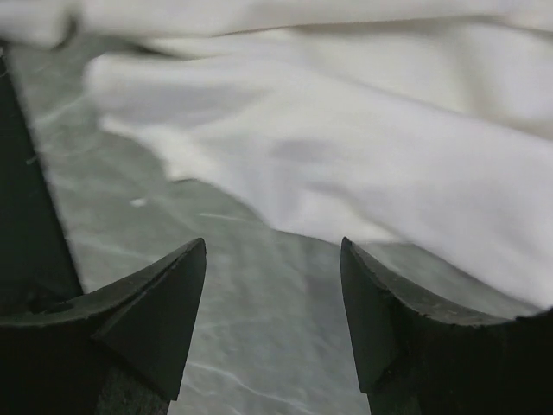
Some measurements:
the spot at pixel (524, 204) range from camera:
24.1 cm.
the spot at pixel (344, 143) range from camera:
24.4 cm.
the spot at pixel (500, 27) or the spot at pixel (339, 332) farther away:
The spot at pixel (339, 332).
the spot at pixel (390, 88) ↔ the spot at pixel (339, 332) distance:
19.3 cm.
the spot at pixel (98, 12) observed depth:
24.0 cm.
